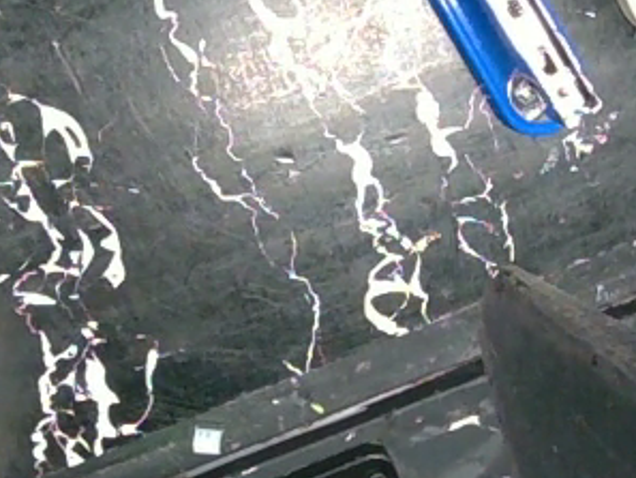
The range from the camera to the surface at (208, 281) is 14.8 in.
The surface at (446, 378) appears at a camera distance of 16.6 in.
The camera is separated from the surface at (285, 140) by 14.2 in.
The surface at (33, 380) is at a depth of 14.8 in.
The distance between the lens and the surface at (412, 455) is 17.0 in.
